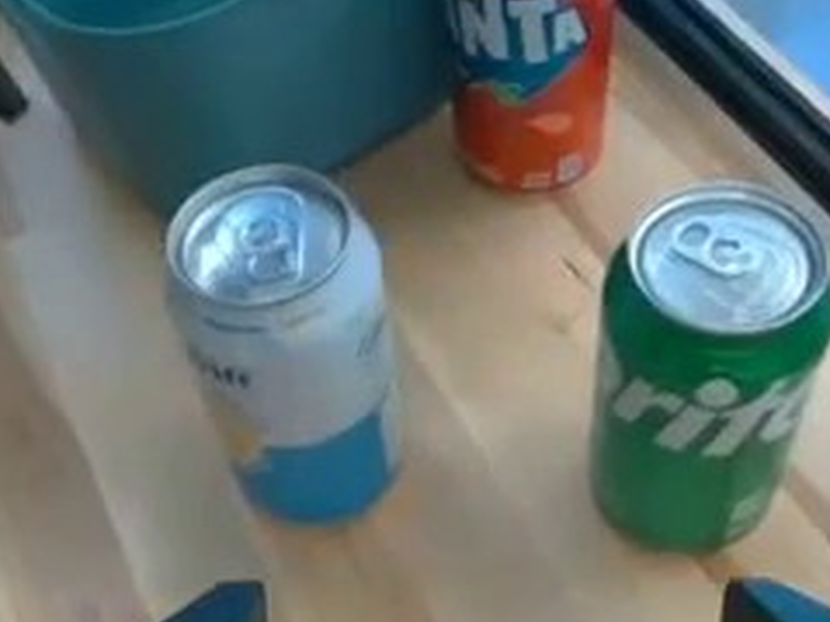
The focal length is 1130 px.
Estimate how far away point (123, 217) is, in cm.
50.9
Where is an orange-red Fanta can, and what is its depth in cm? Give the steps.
Location: (529, 26)
Opposite edges: (449, 24), (612, 24)
Apparent size = 612 - 449 = 163 px
Actual size ~ 6.2 cm
Depth = focal length * actual size / apparent size = 1130 * 6.2 / 163 = 43.0 cm
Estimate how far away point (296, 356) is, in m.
0.327
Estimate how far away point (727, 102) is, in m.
0.512
